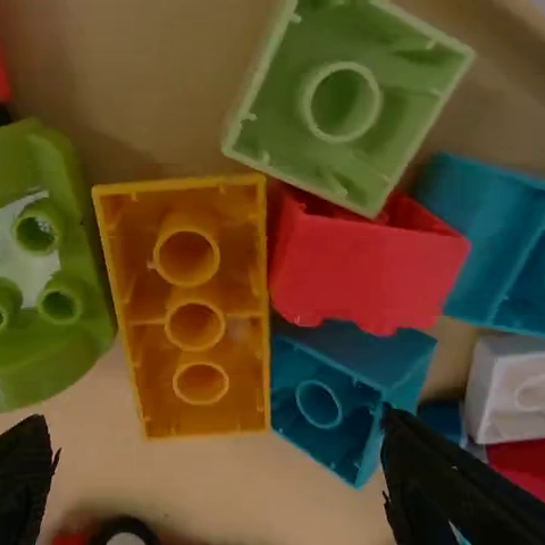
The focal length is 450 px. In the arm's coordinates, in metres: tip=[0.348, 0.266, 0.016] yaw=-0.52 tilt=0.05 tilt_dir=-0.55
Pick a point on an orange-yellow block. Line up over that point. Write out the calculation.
Orange-yellow block: pixel (195, 308)
Spot straight below the gripper: (214, 394)
Gap right in the image ≈ -0.004 m
Gap up in the image ≈ 0.021 m
Image right, in the arm's axes = (cos(yaw), sin(yaw)) = (cos(-0.52), sin(-0.52)) = (0.868, -0.497)
Image up, in the arm's axes = (-sin(yaw), cos(yaw)) = (0.497, 0.868)
Move = gap right × image right + gap up × image up = -0.004 × (0.868, -0.497) + 0.021 × (0.497, 0.868) = (0.007, 0.020) m
New position = tip + move = (0.348, 0.266) + (0.007, 0.020) = (0.355, 0.286) m
Distance to move = √(0.007² + 0.020²) = 0.021 m
Lined up to begin with (within 0.02 m)? 0.021 ≥ 0.02, so no
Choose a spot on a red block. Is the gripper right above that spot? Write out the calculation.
Red block: pixel (359, 267)
Spot straight below the gripper: (214, 394)
Gap right in the image ≈ 0.027 m
Gap up in the image ≈ 0.037 m
Image right, in the arm's axes = (cos(yaw), sin(yaw)) = (cos(-0.52), sin(-0.52)) = (0.868, -0.497)
Image up, in the arm's axes = (-sin(yaw), cos(yaw)) = (0.497, 0.868)
Move = gap right × image right + gap up × image up = 0.027 × (0.868, -0.497) + 0.037 × (0.497, 0.868) = (0.042, 0.019) m
New position = tip + move = (0.348, 0.266) + (0.042, 0.019) = (0.390, 0.285) m
Distance to move = √(0.042² + 0.019²) = 0.046 m
Lined up (within 0.02 m)? 0.046 ≥ 0.02, so no
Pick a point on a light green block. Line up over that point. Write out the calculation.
Light green block: pixel (348, 102)
Spot straight below the gripper: (214, 394)
Gap right in the image ≈ 0.026 m
Gap up in the image ≈ 0.066 m
Image right, in the arm's axes = (cos(yaw), sin(yaw)) = (cos(-0.52), sin(-0.52)) = (0.868, -0.497)
Image up, in the arm's axes = (-sin(yaw), cos(yaw)) = (0.497, 0.868)
Move = gap right × image right + gap up × image up = 0.026 × (0.868, -0.497) + 0.066 × (0.497, 0.868) = (0.055, 0.044) m
New position = tip + move = (0.348, 0.266) + (0.055, 0.044) = (0.403, 0.310) m
Distance to move = √(0.055² + 0.044²) = 0.070 m
Lined up to begin with (within 0.02 m)? 0.070 ≥ 0.02, so no
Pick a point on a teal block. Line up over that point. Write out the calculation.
Teal block: pixel (325, 387)
Spot straight below the gripper: (214, 394)
Gap right in the image ≈ 0.029 m
Gap up in the image ≈ -0.005 m
Image right, in the arm's axes = (cos(yaw), sin(yaw)) = (cos(-0.52), sin(-0.52)) = (0.868, -0.497)
Image up, in the arm's axes = (-sin(yaw), cos(yaw)) = (0.497, 0.868)
Move = gap right × image right + gap up × image up = 0.029 × (0.868, -0.497) + (-0.005) × (0.497, 0.868) = (0.023, -0.019) m
New position = tip + move = (0.348, 0.266) + (0.023, -0.019) = (0.371, 0.247) m
Distance to move = √(0.023² + (-0.019)²) = 0.030 m
Lined up to begin with (within 0.02 m)? 0.030 ≥ 0.02, so no
